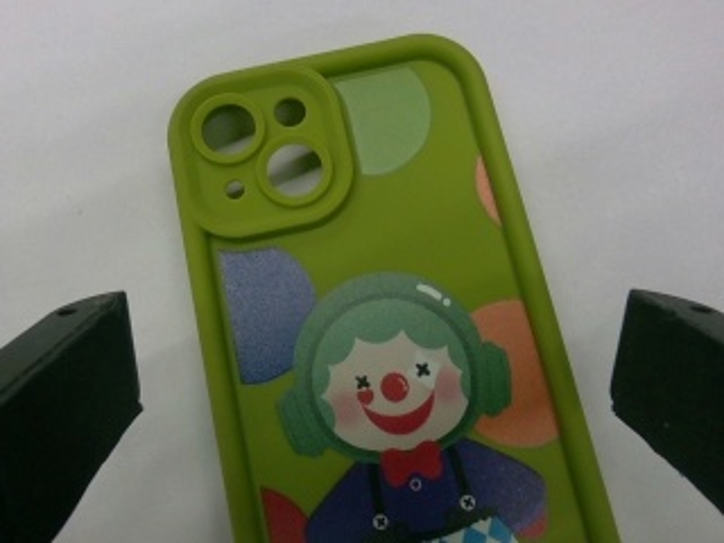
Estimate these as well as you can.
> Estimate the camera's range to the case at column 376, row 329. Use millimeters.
106 mm.
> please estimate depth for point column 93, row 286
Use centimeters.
11 cm.
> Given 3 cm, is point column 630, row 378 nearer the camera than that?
No.
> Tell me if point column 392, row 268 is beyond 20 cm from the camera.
No.
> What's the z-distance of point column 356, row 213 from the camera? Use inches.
4 in.
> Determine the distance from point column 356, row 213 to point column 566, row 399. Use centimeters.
6 cm.
